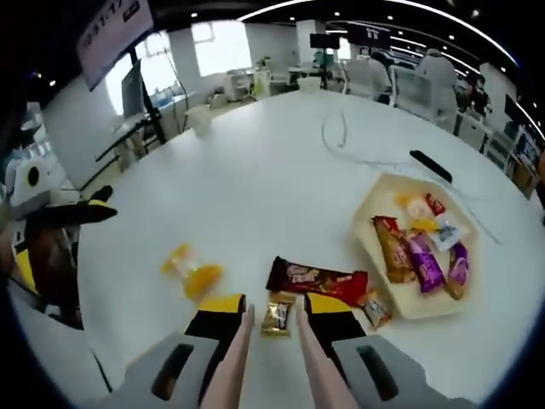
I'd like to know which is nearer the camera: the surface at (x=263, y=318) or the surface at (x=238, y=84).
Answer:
the surface at (x=263, y=318)
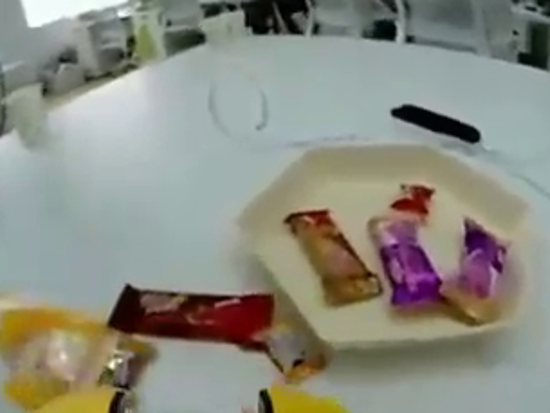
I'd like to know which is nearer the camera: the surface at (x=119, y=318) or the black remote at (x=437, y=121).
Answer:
the surface at (x=119, y=318)
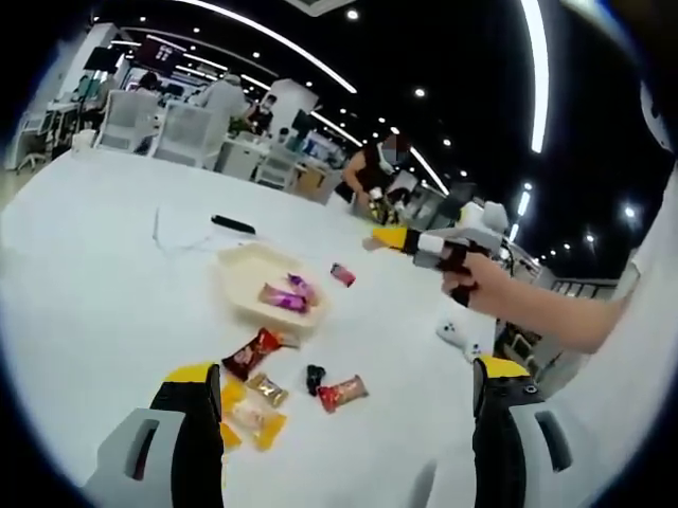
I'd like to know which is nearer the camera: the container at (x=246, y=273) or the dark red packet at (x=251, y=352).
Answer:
the dark red packet
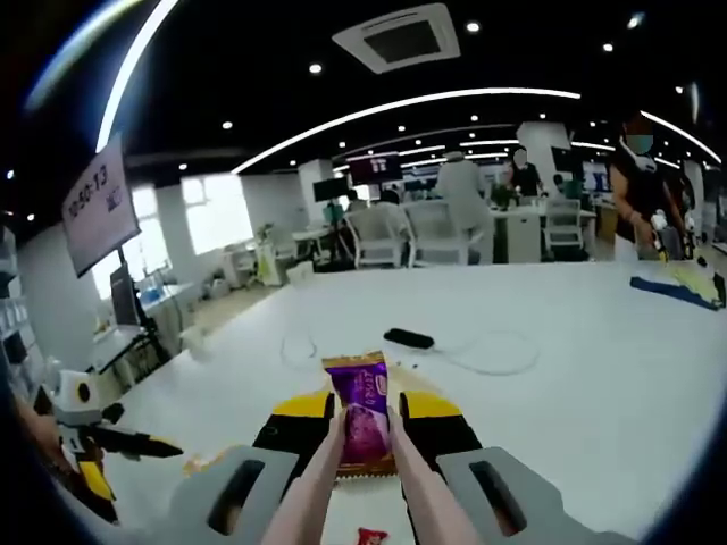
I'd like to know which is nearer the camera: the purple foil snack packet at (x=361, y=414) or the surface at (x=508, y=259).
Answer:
the purple foil snack packet at (x=361, y=414)
